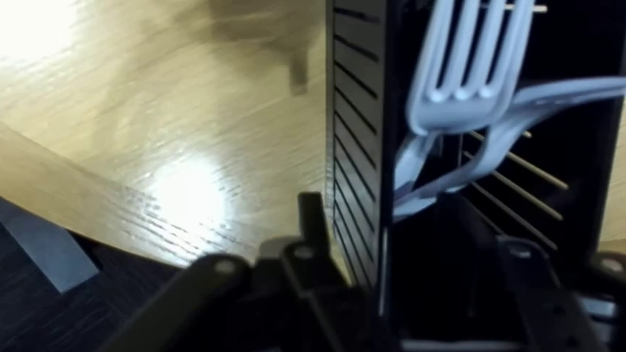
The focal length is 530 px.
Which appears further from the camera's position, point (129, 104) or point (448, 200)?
point (129, 104)

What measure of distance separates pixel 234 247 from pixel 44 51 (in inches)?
4.57

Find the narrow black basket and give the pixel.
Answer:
[356, 103]

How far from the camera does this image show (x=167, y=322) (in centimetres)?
9.9

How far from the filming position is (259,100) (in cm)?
22.4

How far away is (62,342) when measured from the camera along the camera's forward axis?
2.946 ft

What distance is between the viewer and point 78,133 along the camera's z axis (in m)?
0.214

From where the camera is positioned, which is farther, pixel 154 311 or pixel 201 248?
pixel 201 248

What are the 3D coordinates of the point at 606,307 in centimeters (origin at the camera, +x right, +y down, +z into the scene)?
(6.4, 2.9, 11.9)

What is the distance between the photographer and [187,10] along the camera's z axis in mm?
206

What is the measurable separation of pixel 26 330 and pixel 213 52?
86.4cm

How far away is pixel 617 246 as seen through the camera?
28.9 cm

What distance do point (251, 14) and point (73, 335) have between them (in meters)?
0.860

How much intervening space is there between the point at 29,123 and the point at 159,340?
0.154 m

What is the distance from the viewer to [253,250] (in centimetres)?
24.7

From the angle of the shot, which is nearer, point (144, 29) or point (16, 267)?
point (144, 29)

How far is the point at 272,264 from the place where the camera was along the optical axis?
0.128m

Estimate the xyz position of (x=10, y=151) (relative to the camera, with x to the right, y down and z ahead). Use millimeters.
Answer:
(-125, -10, 211)
